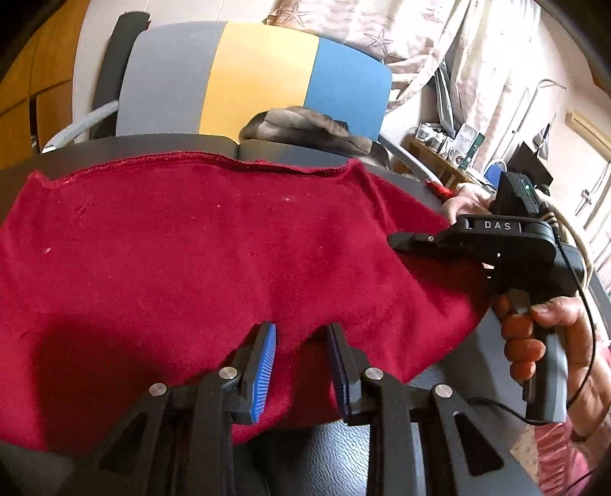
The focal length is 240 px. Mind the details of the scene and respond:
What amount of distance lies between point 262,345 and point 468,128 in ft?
5.422

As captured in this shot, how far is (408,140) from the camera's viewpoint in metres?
1.269

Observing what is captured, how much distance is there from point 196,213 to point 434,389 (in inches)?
7.67

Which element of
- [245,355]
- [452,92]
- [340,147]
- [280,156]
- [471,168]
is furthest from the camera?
[471,168]

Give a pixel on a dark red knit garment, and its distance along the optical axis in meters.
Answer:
[214,252], 0.156 meters

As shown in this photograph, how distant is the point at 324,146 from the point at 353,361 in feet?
2.161

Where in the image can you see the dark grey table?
(362,458)

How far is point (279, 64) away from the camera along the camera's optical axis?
67.5 cm

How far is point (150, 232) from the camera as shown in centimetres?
15.5

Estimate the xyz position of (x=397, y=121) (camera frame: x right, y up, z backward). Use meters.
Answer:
(0.601, 0.879, -1.167)

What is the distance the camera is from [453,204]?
14.41 inches

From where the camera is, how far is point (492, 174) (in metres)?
1.357

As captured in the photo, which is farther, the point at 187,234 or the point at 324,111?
the point at 324,111

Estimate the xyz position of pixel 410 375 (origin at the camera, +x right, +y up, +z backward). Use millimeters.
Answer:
(74, -75, -133)

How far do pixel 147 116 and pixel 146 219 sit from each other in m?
0.915

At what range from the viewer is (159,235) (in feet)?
0.510

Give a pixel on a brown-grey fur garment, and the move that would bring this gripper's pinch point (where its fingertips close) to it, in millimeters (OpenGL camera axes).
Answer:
(306, 130), offset (20, 456, -527)

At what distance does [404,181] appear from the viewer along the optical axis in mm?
500

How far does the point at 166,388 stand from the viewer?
66 millimetres

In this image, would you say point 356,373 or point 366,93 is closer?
point 356,373
